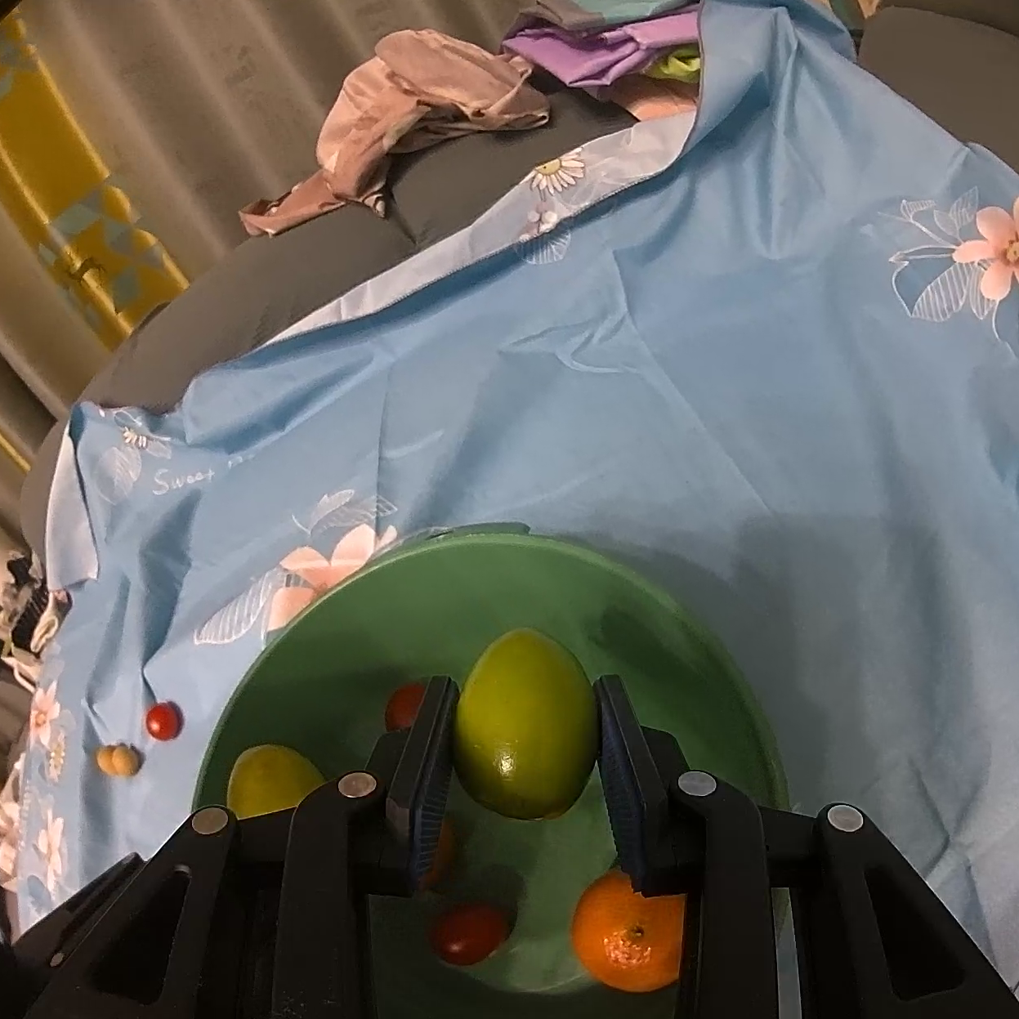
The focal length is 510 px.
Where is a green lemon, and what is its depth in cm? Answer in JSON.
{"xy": [524, 735], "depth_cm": 9.5}
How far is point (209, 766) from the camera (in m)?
0.161
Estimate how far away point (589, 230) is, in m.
0.395
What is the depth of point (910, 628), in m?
0.165
